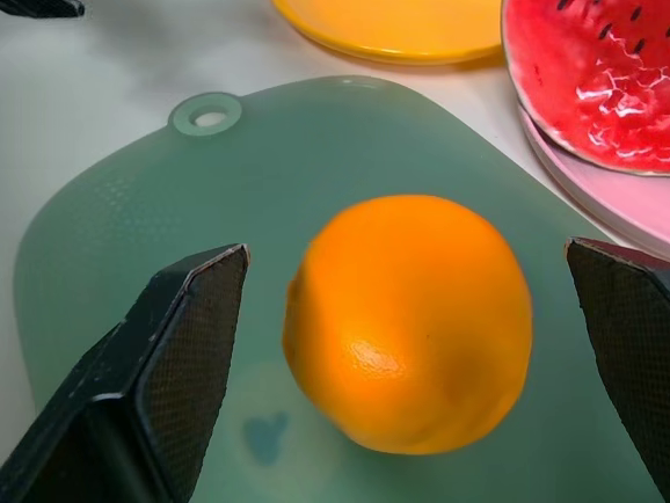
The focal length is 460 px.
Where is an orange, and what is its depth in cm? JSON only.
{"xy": [409, 323], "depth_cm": 10.0}
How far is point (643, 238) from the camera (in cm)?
19.2
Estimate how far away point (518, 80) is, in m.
0.209
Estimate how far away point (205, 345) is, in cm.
7.4
